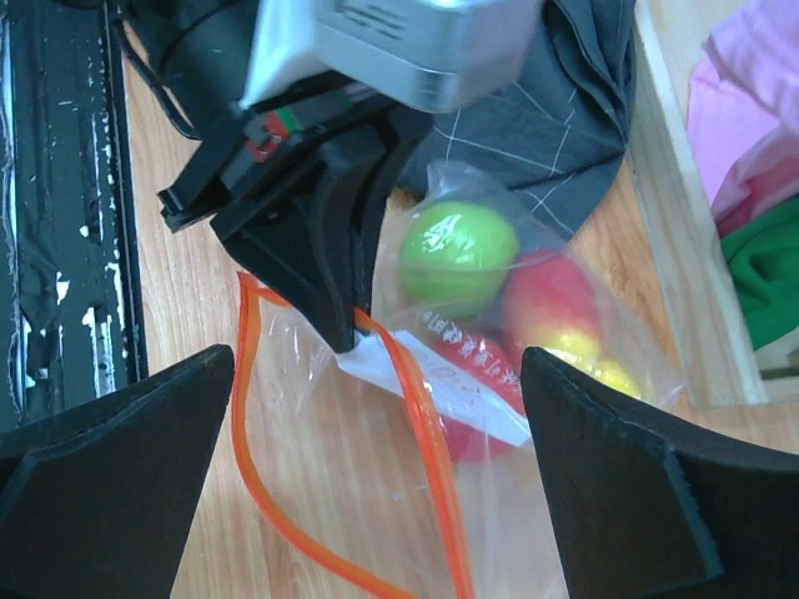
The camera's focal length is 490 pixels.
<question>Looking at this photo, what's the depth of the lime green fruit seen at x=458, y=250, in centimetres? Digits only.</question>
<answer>29.7</answer>
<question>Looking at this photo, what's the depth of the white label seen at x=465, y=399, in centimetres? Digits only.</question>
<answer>24.4</answer>
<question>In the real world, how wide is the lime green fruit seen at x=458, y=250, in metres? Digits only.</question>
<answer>0.067</answer>
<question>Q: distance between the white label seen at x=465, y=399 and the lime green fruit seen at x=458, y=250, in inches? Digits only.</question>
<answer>3.8</answer>
